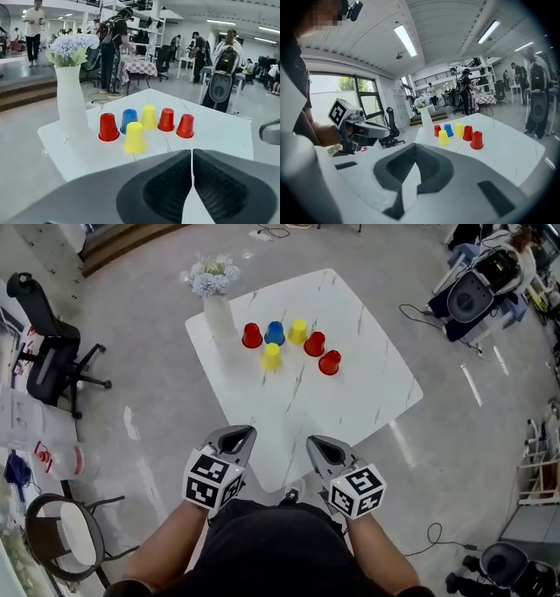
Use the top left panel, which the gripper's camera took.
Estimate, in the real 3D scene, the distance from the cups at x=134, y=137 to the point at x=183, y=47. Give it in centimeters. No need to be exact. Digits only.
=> 489
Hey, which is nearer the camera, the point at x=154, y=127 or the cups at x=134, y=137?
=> cups at x=134, y=137
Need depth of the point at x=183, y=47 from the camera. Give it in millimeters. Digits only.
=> 4324
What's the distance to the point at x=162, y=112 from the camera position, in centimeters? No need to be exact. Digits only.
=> 52
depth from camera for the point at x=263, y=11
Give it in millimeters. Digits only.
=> 1924
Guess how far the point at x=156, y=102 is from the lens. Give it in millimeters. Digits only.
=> 754
